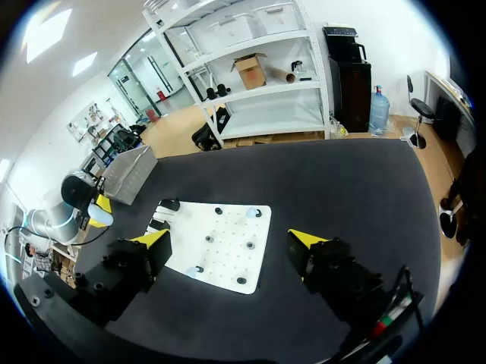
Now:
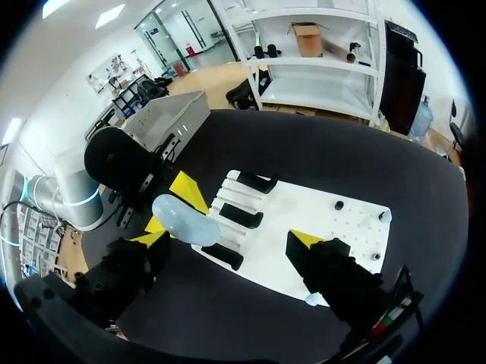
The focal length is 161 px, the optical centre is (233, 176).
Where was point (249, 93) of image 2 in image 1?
[210, 133]
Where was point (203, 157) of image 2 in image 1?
[149, 195]
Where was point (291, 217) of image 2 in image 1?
[190, 224]
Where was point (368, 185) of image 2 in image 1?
[252, 193]
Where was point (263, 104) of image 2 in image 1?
[223, 140]
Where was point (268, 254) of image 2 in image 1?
[177, 249]
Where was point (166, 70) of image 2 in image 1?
[139, 117]
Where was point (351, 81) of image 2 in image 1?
[303, 98]
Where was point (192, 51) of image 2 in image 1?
[162, 95]
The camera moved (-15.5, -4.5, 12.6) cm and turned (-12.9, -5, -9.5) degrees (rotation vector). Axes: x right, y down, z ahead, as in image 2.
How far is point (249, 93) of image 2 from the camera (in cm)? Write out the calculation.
Match in image 1: (210, 133)
Lens distortion: too large to triangulate
Depth by eye ≈ 149.2 cm
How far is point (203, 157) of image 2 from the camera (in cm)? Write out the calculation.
Match in image 1: (149, 195)
Lens distortion: too large to triangulate
Depth by eye ≈ 35.3 cm
